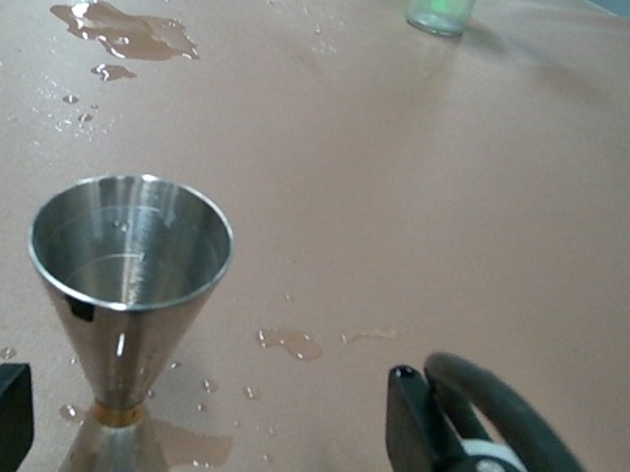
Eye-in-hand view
**Question:** my fingertips and the jigger, less than 0.02 m apart?
**Answer:** No.

